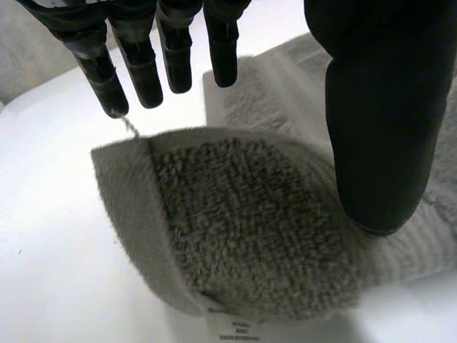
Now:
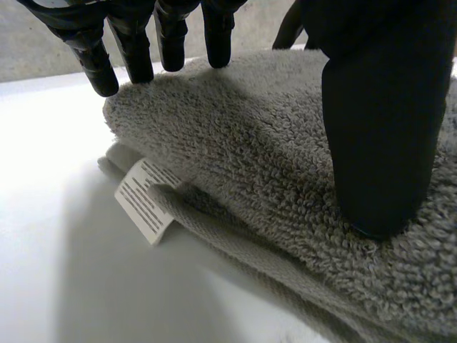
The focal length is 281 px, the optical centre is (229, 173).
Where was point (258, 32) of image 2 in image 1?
out of view
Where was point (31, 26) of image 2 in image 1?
out of view
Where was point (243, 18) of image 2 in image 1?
out of view
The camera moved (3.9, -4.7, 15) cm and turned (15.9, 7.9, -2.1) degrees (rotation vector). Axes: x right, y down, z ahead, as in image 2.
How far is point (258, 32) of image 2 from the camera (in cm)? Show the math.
Match in image 1: out of view, so can't triangulate
Estimated depth: about 68.1 cm
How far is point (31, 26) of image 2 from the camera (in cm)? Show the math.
Match in image 1: out of view, so can't triangulate
Estimated depth: about 48.4 cm
